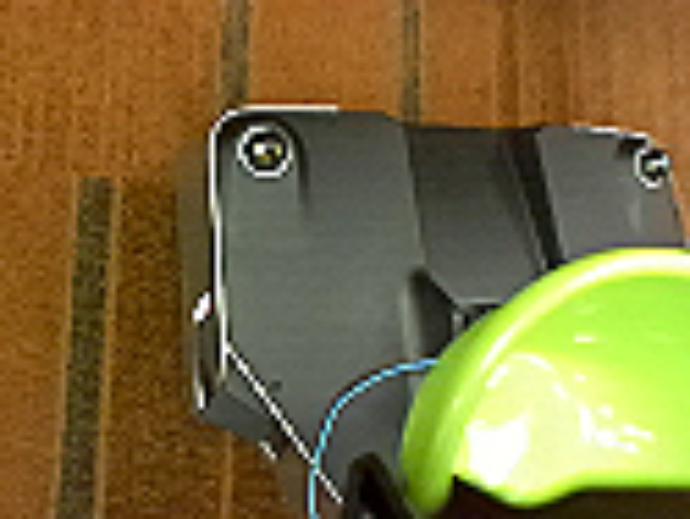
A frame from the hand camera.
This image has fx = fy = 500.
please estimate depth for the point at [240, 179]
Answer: The point at [240, 179] sits about 485 millimeters away.
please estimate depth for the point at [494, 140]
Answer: The point at [494, 140] sits about 646 millimeters away.
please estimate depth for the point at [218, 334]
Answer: The point at [218, 334] sits about 442 millimeters away.
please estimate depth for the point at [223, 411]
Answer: The point at [223, 411] sits about 449 millimeters away.
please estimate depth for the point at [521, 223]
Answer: The point at [521, 223] sits about 619 millimeters away.
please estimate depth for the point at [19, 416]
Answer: The point at [19, 416] sits about 646 millimeters away.
